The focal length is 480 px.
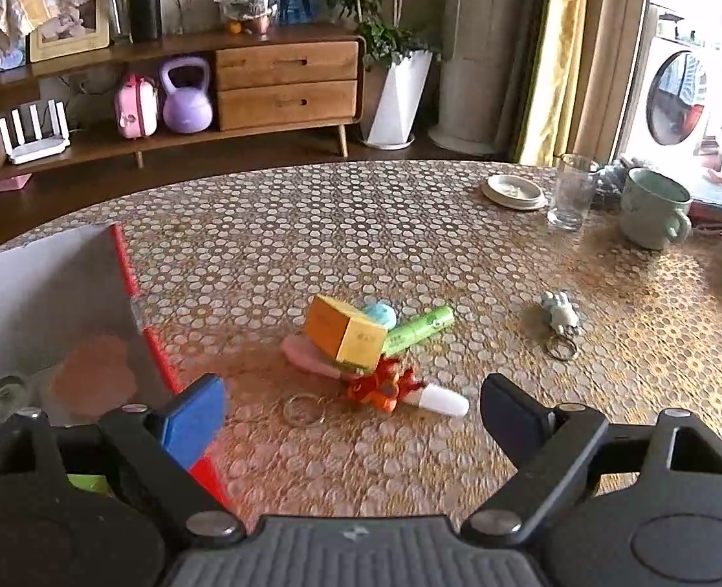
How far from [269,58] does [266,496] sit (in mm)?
1523

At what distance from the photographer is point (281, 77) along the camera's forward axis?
5.008ft

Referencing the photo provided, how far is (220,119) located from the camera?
1.551 meters

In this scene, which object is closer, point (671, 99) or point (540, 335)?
point (540, 335)

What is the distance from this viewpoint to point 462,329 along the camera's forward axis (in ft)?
1.321

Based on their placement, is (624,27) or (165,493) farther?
(624,27)

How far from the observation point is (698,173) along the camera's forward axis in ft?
1.995

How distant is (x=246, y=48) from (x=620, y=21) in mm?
1366

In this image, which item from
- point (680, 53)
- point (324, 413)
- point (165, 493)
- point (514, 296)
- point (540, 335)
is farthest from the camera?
point (680, 53)

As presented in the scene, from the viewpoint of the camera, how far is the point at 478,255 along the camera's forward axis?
1.607 ft

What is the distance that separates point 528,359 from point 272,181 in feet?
1.266

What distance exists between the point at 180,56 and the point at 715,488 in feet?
5.616

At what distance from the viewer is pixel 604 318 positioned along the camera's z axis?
41.9 cm

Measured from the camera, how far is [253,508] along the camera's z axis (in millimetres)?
269

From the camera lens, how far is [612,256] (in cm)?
50.3

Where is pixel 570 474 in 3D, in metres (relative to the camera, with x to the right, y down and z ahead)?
(0.035, 0.030, 0.071)

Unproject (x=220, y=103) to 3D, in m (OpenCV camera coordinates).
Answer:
(-0.479, -0.640, 1.510)

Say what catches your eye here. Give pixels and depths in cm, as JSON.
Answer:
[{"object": "orange-yellow box", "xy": [347, 335], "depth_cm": 31.3}, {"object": "worktop", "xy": [424, 221], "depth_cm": 53.8}, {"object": "green tube", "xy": [416, 329], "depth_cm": 37.9}, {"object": "red toy", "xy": [382, 386], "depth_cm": 31.8}, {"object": "red box", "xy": [129, 279], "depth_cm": 26.1}]
